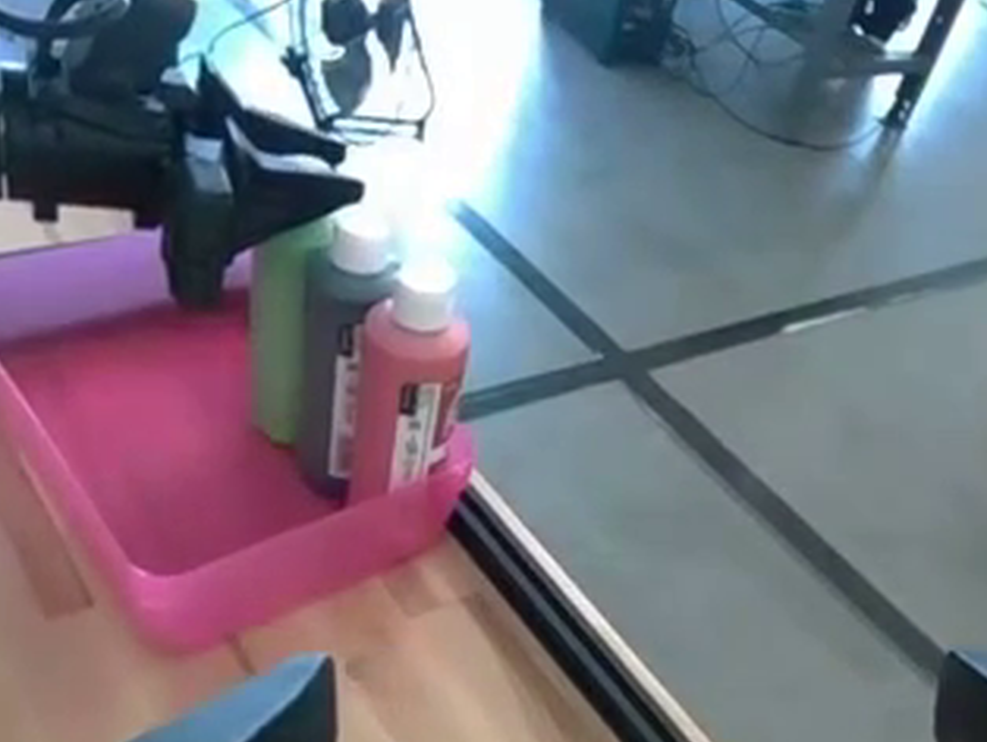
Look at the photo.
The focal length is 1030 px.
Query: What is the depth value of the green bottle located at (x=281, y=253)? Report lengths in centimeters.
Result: about 50.0 centimeters
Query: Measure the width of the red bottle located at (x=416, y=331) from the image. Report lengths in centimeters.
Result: about 4.7 centimeters
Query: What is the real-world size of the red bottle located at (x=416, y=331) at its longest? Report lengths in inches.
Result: about 4.4 inches
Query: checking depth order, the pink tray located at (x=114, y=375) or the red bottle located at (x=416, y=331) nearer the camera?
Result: the red bottle
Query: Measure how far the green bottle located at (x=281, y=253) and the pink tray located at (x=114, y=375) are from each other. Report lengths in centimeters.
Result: about 17.0 centimeters
